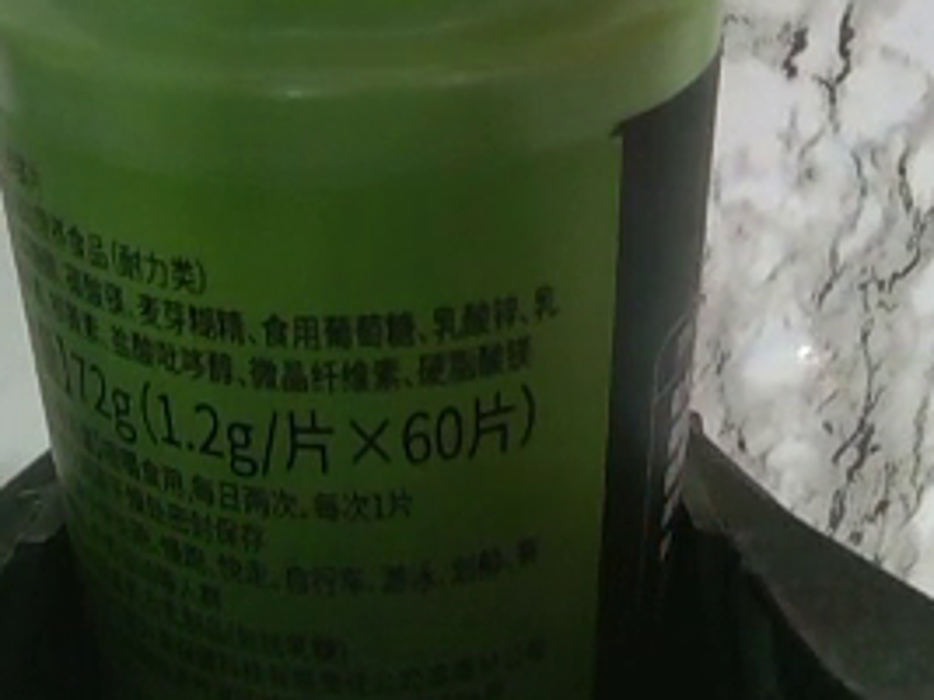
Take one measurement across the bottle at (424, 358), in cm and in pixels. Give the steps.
Real size ~ 4.4 cm
Opposite edges: (36, 358), (690, 358)
Size in the image = 690 - 36 = 654 px
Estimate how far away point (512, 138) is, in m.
0.075
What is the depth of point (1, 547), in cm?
9.9
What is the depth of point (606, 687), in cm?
10.1
